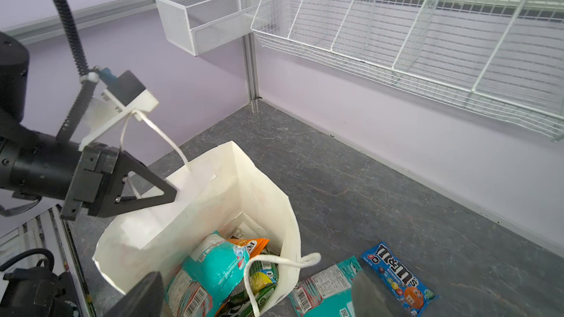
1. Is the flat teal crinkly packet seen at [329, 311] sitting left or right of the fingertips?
Right.
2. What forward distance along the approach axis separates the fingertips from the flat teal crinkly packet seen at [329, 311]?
16.8 cm.
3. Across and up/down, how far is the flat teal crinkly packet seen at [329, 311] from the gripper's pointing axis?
Right by 12.4 cm, down by 30.3 cm.
